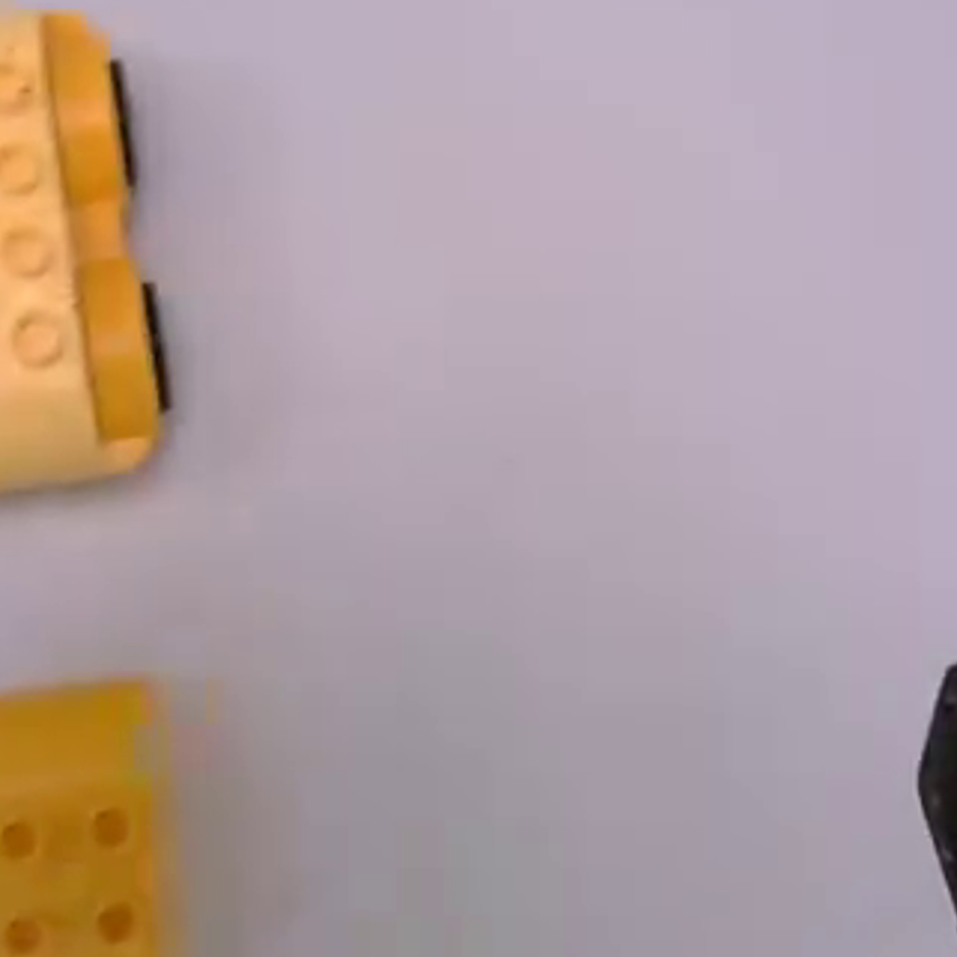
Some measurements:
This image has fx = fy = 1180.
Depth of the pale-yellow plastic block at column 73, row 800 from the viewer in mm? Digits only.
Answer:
200
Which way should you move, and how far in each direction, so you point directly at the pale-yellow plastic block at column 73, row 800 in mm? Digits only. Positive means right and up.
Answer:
[-49, -91]
